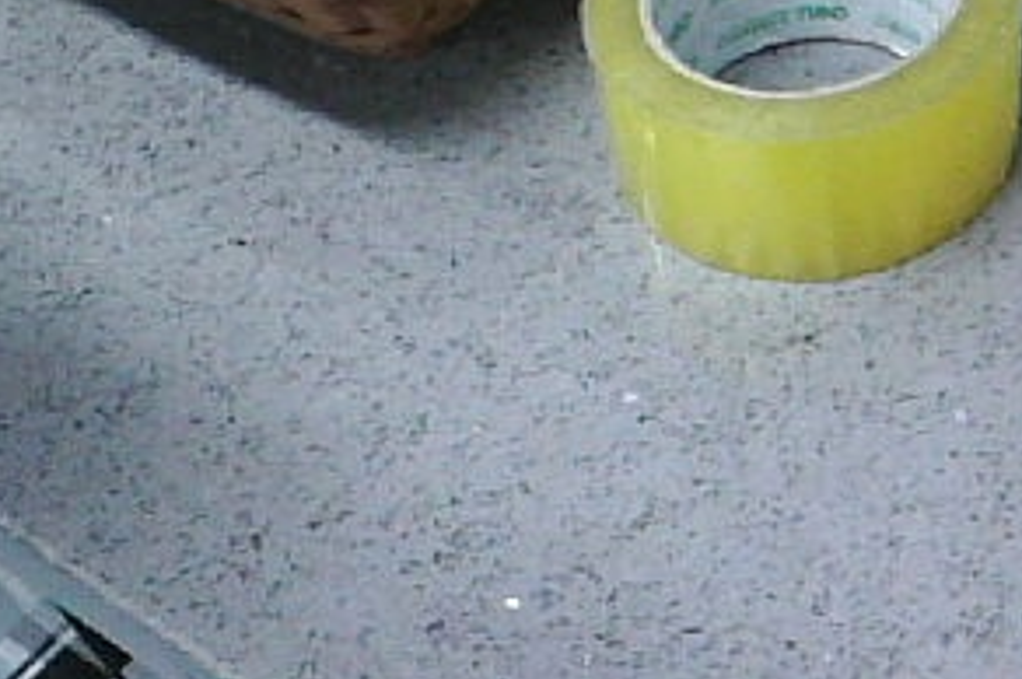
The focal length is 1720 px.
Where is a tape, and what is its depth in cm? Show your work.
Pixel: (813, 183)
Edge pixels: (596, 68), (1020, 68)
Apparent size = 1020 - 596 = 424 px
Actual size ~ 10.4 cm
Depth = focal length * actual size / apparent size = 1720 * 10.4 / 424 = 42.2 cm
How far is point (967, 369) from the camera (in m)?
0.416
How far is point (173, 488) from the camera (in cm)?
41.9
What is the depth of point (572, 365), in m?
0.429
